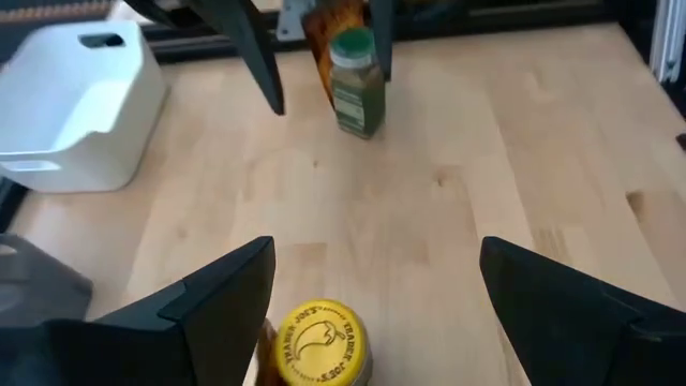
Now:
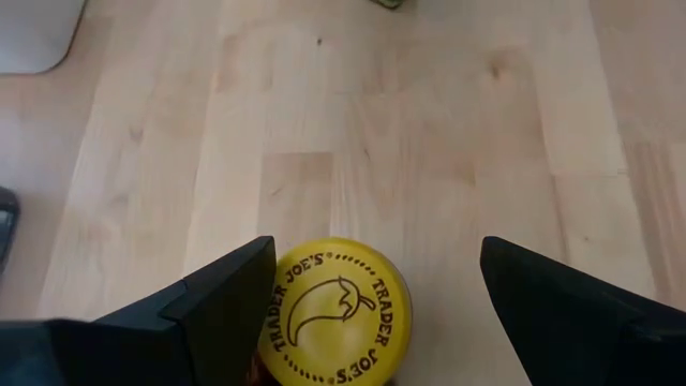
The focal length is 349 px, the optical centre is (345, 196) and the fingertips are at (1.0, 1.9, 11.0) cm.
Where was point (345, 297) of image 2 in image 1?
[328, 332]
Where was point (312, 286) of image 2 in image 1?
[309, 325]
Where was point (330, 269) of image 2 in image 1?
[320, 316]
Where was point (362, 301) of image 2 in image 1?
[337, 334]
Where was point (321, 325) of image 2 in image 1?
[313, 348]
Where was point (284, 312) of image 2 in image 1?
[293, 340]
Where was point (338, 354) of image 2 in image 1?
[322, 365]
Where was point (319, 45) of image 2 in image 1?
[316, 167]
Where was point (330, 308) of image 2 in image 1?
[319, 338]
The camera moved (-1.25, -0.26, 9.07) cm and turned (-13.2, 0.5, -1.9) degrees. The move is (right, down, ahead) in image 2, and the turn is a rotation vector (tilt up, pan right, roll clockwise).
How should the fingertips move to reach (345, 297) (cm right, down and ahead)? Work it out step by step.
In image 1: (328, 332)
Lens distortion: small
Without the rotation = (328, 332) rotated by (13.2, -0.5, 1.9) degrees = (323, 245)
Parallax in y = 245 − 297 = -52 px
Pixels from centre = 245 − 196 = 49 px
Depth = (focal length × move down − pixels from centre × move ahead) ÷ parallax = (349 × (-0.26) − 49 × 9.07) ÷ (-52) = (-90.74 − 444.43) ÷ (-52) = -535.17 ÷ (-52) = 10.3 cm
Right of the camera = (x − centre x) × depth ÷ focal length = (345 − 345) × 10.3 ÷ 349 = 0.0 cm
Down from the camera = (y − centre y) × depth ÷ focal length = (297 − 196) × 10.3 ÷ 349 = 3.0 cm
Offset = (right, down, depth) − fingertips = (0.0, 3.0, 10.3) − (1.0, 1.9, 11.0) = (-1.0, 1.1, -0.7) cm
Would the fingertips close on that exact spot? yes
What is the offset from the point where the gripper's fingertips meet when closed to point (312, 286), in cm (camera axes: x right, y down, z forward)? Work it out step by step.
In image 1: (309, 325)
Lens distortion: small
Without the rotation = (309, 325) rotated by (13.2, -0.5, 1.9) degrees = (305, 238)
Parallax in y = 238 − 286 = -48 px
Pixels from centre = 238 − 196 = 42 px
Depth = (focal length × move down − pixels from centre × move ahead) ÷ parallax = (349 × (-0.26) − 42 × 9.07) ÷ (-48) = (-90.74 − 380.94) ÷ (-48) = -471.68 ÷ (-48) = 9.8 cm
Right of the camera = (x − centre x) × depth ÷ focal length = (312 − 345) × 9.8 ÷ 349 = -0.9 cm
Down from the camera = (y − centre y) × depth ÷ focal length = (286 − 196) × 9.8 ÷ 349 = 2.5 cm
Offset = (right, down, depth) − fingertips = (-0.9, 2.5, 9.8) − (1.0, 1.9, 11.0) = (-1.9, 0.6, -1.2) cm
Would the fingertips close on that exact spot? yes
